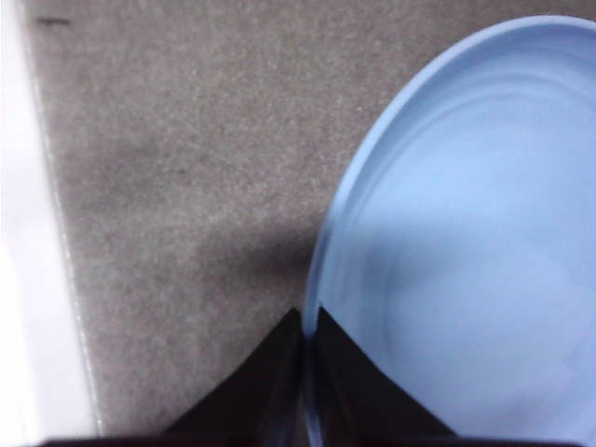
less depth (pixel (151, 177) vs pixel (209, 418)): Pixel (209, 418).
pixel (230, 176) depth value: 14 centimeters.
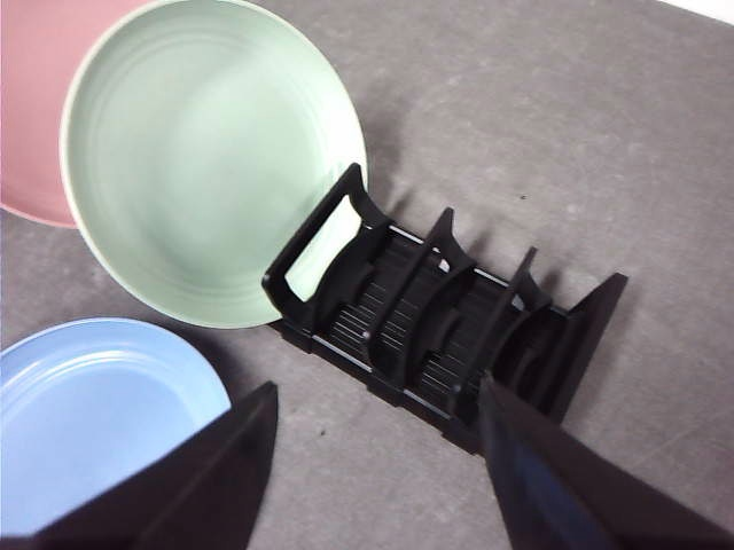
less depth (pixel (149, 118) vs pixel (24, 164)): Pixel (149, 118).
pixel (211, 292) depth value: 33 centimeters.
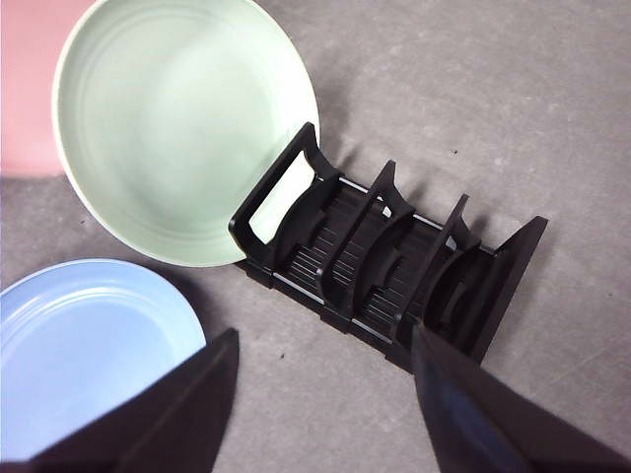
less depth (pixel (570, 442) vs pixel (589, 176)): Pixel (570, 442).
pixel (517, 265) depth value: 28 centimeters.
